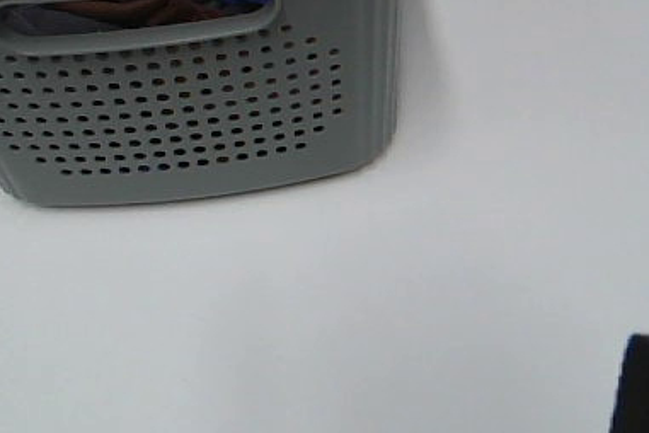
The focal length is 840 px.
How far does the hand need to go straight ahead to be even with the basket @ (276, 94)?
[1] 16 cm
[2] 9 cm
[3] 52 cm
[4] 29 cm
[4]
